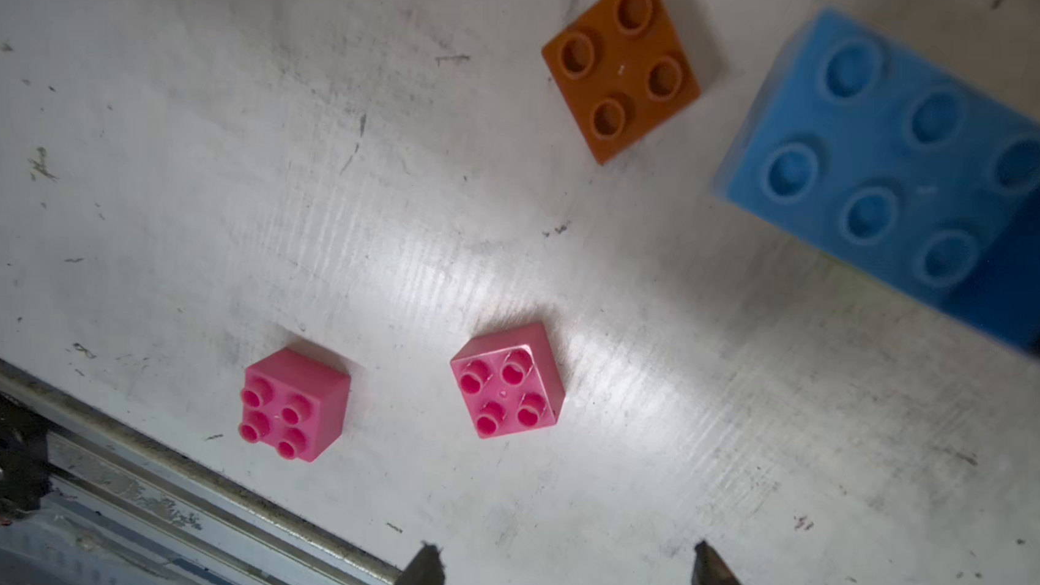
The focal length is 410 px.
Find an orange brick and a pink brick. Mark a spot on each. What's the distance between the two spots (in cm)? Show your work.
Orange brick: at (617, 61), depth ~ 11.2 cm
Pink brick: at (295, 392), depth ~ 16.2 cm
Difference across the image ~ 15.1 cm
Depth difference = 16.2 - 11.2 = 5.0 cm
Straight-line distance = sqrt(difference across the image**2 + depth difference**2) = sqrt(15.1**2 + 5.0**2) = 15.9 cm
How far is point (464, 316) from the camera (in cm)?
16.0
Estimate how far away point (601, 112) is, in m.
0.116
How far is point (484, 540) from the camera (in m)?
0.197
